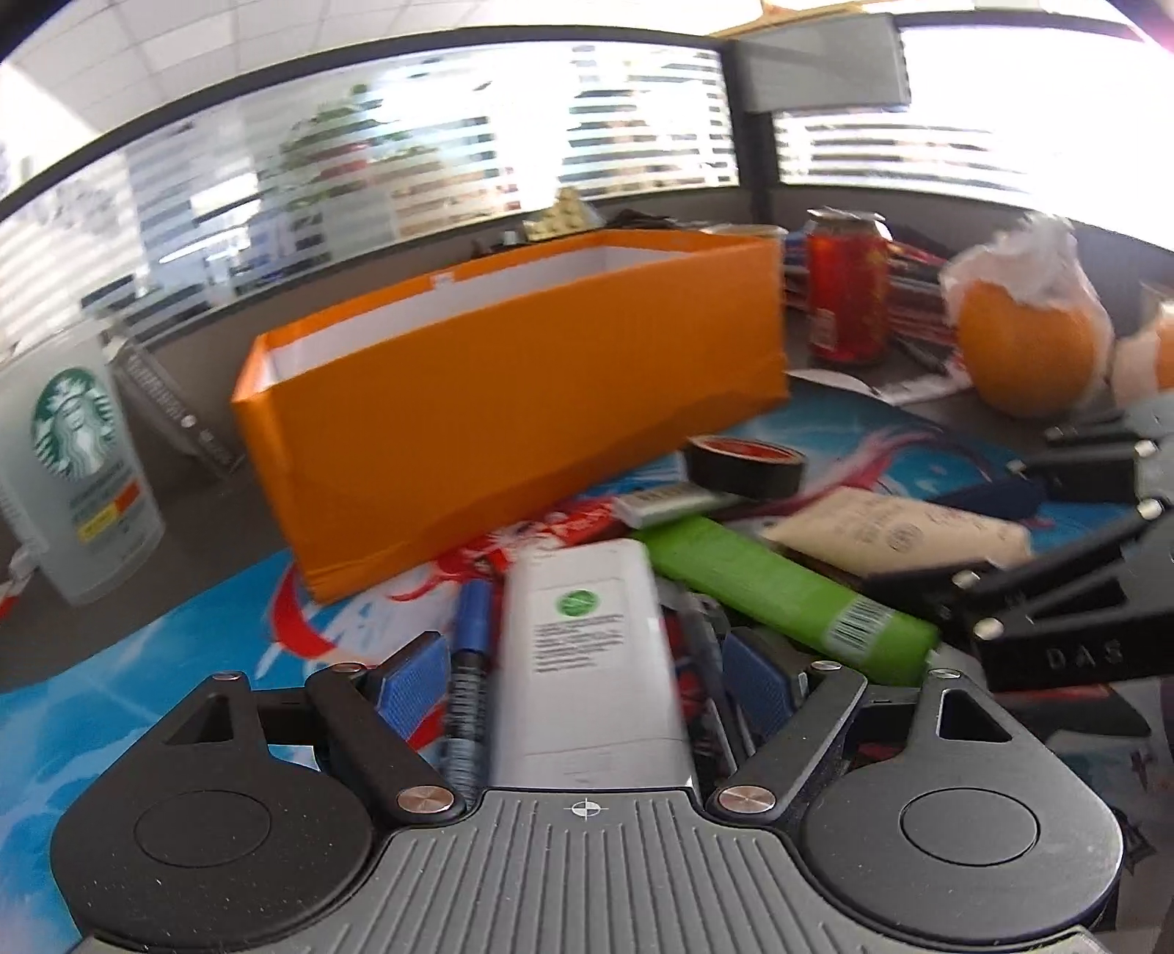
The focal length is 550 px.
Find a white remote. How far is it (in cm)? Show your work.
Pixel: (588, 661)
Edge pixels: (498, 667), (672, 662)
Apparent size = √((672 − 498)² + (667 − 662)²) = 174 px
Actual size ≈ 5.4 cm
Distance from the camera = focal length × actual size / apparent size = 550 × 5.4 / 174 = 17.1 cm
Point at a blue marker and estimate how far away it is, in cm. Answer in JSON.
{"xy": [470, 646], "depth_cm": 17.8}
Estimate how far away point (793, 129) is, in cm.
53.6
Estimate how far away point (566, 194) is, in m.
0.505
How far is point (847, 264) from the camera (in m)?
0.320
